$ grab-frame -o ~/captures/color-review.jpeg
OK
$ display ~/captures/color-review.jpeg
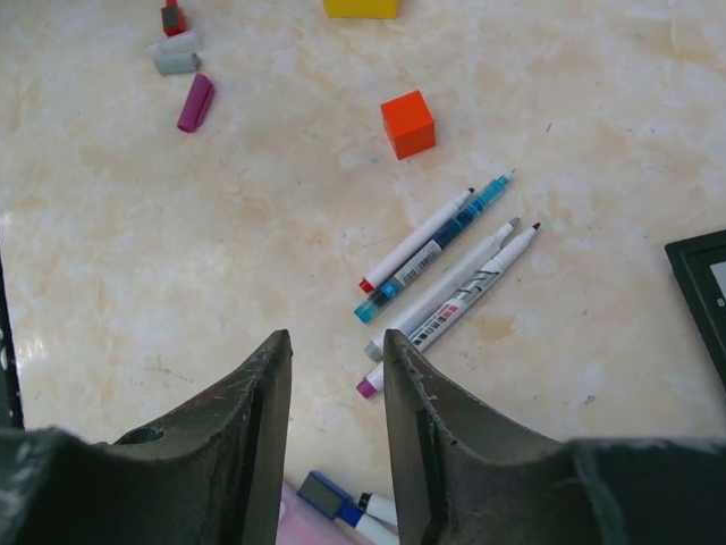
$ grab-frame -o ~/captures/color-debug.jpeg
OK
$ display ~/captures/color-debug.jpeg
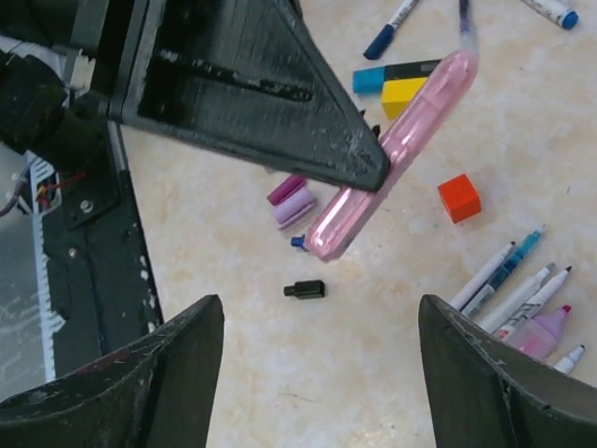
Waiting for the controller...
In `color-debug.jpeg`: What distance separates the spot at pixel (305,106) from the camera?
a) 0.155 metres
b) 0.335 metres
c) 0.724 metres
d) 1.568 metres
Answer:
a
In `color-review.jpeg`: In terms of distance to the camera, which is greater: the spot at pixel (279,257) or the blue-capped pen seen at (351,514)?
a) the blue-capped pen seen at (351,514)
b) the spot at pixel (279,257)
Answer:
b
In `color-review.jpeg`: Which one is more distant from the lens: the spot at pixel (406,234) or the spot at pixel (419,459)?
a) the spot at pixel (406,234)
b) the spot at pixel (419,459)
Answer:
a
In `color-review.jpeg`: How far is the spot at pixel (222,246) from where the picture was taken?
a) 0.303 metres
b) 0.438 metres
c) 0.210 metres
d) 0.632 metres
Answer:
a
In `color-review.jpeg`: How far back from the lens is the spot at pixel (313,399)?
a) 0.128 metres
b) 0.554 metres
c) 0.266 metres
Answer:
c
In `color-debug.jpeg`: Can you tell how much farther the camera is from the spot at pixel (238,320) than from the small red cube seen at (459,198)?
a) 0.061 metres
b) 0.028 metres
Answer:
a
